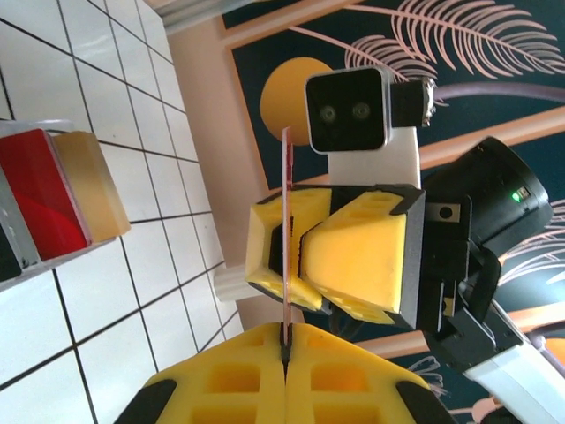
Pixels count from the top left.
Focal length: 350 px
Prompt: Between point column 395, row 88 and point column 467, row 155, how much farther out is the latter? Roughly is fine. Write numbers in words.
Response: Six centimetres

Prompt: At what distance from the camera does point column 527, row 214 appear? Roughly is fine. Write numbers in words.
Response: Twenty-two centimetres

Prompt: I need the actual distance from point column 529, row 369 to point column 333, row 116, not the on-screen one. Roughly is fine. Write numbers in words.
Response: Twenty-six centimetres

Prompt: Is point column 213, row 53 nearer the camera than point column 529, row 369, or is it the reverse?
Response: Point column 529, row 369

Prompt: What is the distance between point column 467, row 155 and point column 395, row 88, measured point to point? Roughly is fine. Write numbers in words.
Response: Ten centimetres

